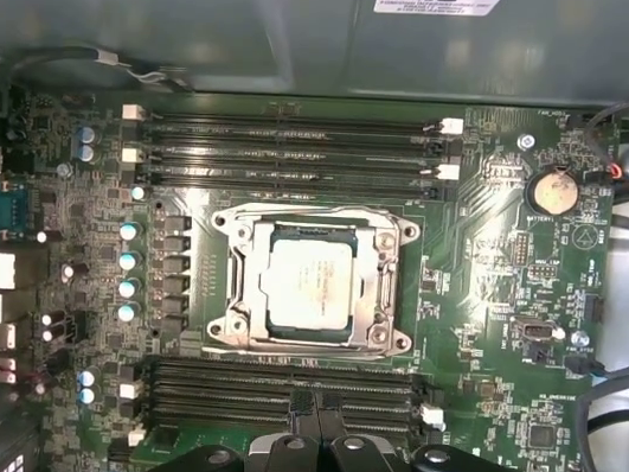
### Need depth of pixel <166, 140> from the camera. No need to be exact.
23 cm

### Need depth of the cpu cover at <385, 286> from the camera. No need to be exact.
23 cm

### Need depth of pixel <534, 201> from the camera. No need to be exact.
23 cm

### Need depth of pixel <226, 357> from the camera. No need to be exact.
24 cm

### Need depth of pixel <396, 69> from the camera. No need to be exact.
18 cm

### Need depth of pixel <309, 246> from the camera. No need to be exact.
23 cm

